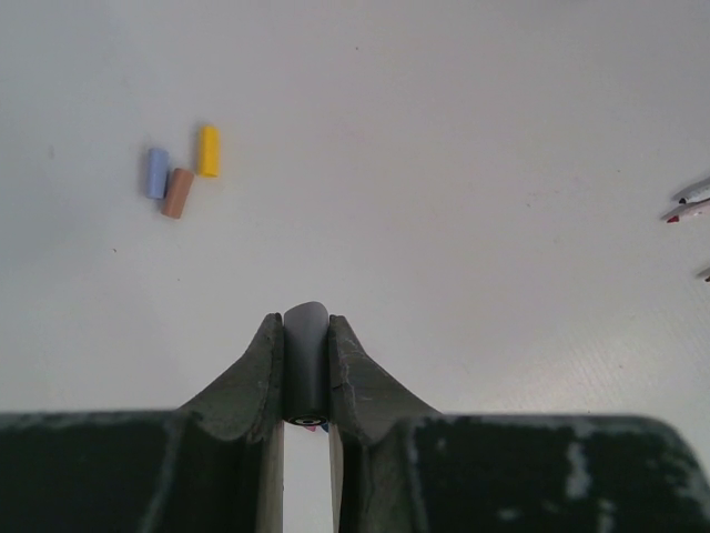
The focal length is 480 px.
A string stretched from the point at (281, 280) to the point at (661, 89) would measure 294 mm.
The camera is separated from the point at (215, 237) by 298 mm.
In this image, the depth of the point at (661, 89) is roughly 348 mm.
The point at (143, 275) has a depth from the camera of 290 mm.
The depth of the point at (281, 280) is 303 mm.
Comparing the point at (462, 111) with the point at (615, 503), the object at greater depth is the point at (462, 111).
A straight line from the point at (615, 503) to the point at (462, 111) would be 321 mm long.
